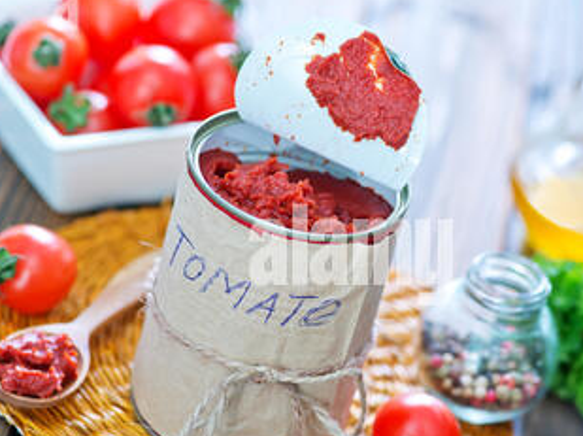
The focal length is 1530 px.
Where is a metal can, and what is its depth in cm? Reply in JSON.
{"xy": [257, 323], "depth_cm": 49.5}
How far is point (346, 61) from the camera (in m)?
0.498
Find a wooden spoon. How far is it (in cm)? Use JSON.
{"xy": [85, 329], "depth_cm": 56.2}
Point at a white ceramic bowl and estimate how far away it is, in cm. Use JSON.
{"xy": [33, 131], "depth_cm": 61.6}
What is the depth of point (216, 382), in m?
0.509
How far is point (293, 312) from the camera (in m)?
0.492
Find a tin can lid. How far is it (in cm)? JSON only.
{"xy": [316, 121], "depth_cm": 49.8}
